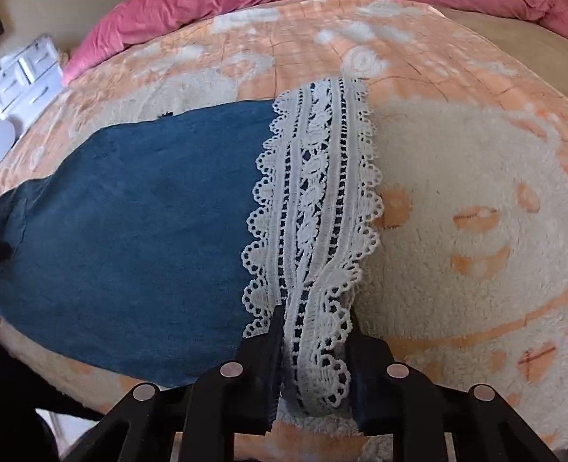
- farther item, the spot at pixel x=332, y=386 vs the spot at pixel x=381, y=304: the spot at pixel x=381, y=304
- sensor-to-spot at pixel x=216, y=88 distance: 11 in
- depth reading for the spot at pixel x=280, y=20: 17 in
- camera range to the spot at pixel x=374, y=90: 9 in
